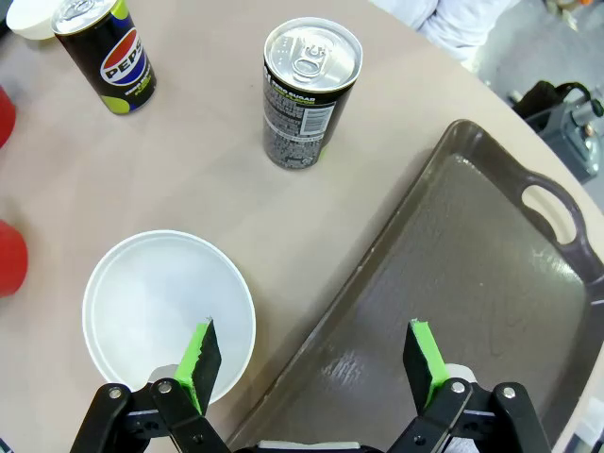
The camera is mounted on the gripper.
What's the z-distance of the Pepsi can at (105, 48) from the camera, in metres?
0.172
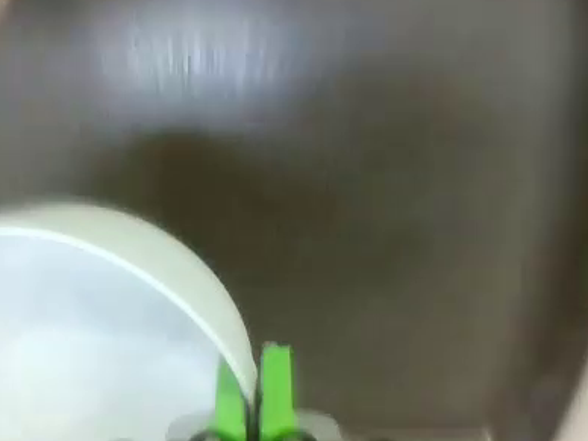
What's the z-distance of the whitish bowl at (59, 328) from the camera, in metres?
0.156
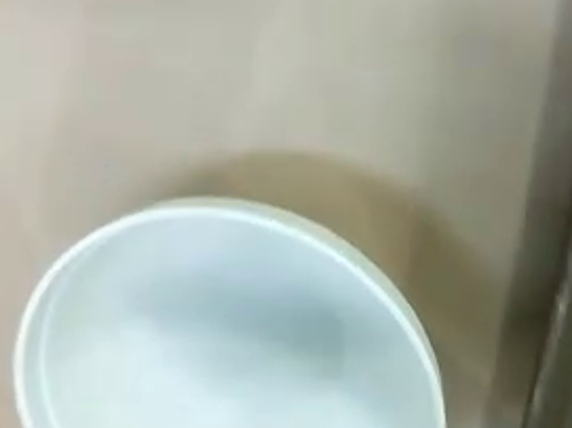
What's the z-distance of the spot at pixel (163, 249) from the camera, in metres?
0.228
